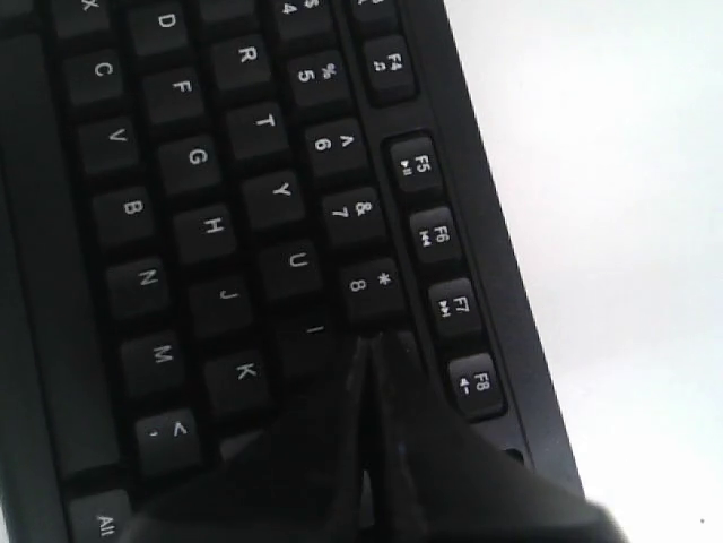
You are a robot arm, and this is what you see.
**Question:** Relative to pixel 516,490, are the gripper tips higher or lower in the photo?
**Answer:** higher

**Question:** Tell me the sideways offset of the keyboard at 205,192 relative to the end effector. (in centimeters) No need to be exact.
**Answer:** left 4

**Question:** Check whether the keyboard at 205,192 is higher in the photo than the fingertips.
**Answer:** yes

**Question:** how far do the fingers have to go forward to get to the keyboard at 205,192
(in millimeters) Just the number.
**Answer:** 40

